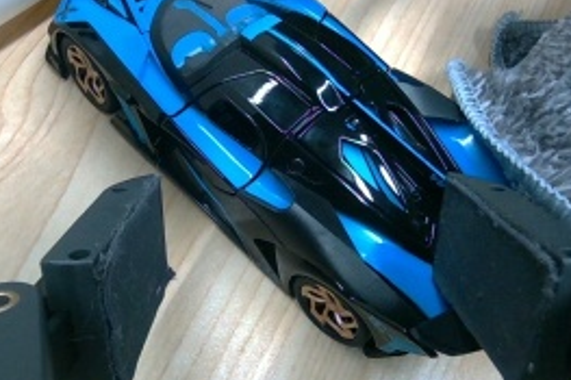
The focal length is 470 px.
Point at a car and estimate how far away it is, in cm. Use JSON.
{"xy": [309, 142], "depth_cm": 10.4}
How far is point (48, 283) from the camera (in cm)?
6.8
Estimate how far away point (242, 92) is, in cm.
10.7
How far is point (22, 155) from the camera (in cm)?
12.6
